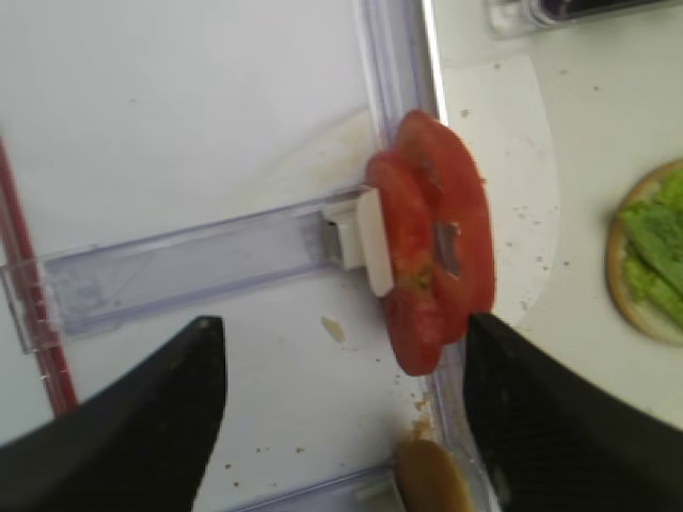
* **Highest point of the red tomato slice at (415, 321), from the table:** 56 mm.
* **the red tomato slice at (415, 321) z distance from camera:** 197 mm.
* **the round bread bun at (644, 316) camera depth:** 251 mm.
